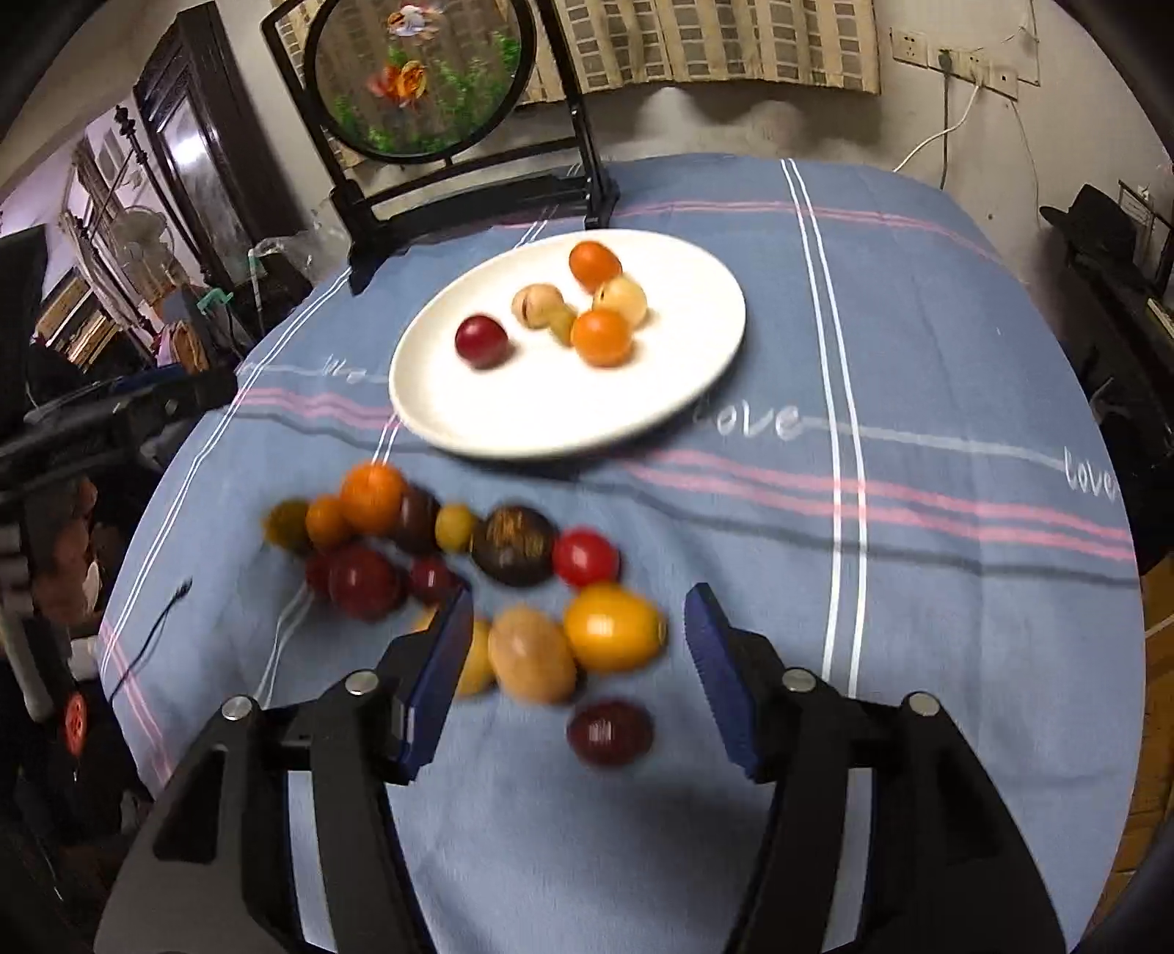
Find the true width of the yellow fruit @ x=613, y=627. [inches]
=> Somewhere near 1.6 inches.
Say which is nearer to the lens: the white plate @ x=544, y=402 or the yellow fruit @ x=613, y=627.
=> The closer one is the yellow fruit.
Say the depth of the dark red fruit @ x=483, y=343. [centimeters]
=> It's 29.8 centimeters away.
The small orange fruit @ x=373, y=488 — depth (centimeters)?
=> That's 24.3 centimeters.
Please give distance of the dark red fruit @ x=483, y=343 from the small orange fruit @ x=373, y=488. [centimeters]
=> About 12.6 centimeters apart.
